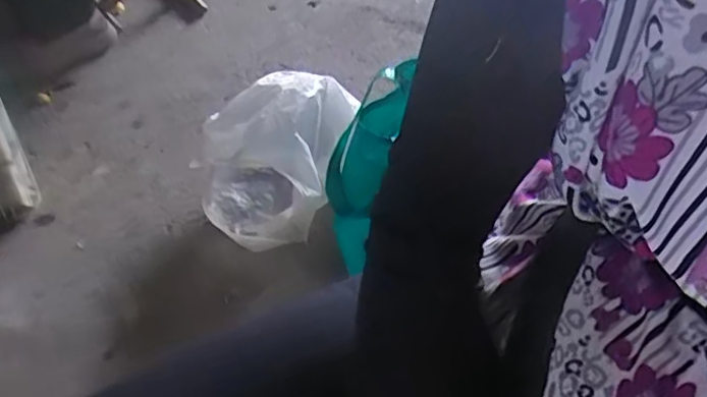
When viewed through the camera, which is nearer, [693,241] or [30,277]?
[693,241]

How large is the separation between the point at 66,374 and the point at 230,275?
0.824 feet

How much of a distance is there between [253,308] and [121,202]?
1.113ft

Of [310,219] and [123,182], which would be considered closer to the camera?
[310,219]

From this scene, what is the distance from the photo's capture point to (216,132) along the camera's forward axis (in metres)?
0.99

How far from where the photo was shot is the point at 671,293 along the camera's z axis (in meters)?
0.28

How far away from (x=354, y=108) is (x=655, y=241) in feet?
2.64

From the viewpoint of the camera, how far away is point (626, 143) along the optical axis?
0.23m

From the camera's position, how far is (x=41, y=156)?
1127 millimetres

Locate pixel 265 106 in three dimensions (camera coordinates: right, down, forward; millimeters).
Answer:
(-139, -146, 947)

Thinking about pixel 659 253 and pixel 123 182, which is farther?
pixel 123 182

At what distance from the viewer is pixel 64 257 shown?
933mm

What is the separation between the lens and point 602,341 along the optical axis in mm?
280

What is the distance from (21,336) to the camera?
2.639 feet

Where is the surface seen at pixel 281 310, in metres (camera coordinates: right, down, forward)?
(-0.046, 0.073, 0.386)

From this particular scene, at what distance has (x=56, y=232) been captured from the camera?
955mm

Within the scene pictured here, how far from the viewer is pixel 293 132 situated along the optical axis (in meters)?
0.92

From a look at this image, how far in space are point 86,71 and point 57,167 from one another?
0.37 metres

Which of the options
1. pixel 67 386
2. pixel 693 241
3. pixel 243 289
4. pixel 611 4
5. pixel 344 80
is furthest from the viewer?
pixel 344 80

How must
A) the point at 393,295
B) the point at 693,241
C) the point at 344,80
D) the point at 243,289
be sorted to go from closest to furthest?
the point at 693,241 → the point at 393,295 → the point at 243,289 → the point at 344,80

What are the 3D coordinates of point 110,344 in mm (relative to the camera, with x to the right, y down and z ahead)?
(-320, 193, 790)

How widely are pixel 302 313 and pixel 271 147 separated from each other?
564 millimetres

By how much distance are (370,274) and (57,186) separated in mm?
892
